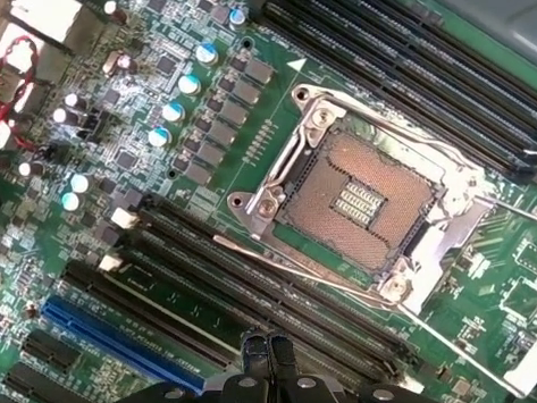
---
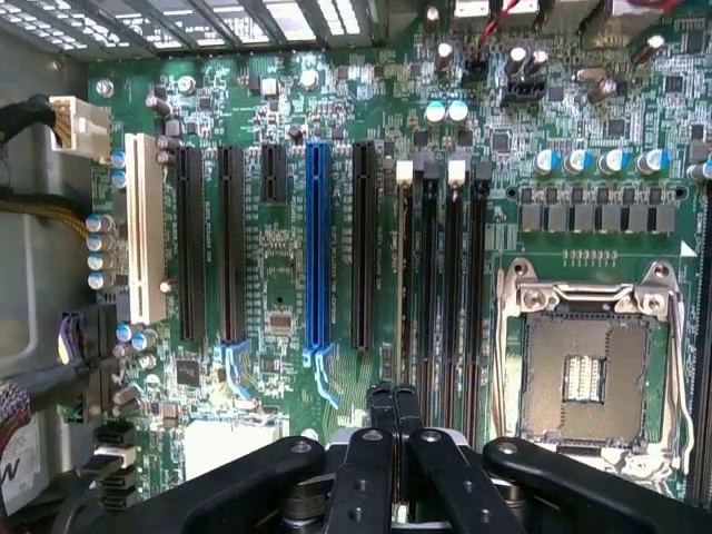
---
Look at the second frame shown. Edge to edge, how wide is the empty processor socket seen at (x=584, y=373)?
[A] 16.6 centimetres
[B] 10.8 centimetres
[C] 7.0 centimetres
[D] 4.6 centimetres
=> [D] 4.6 centimetres
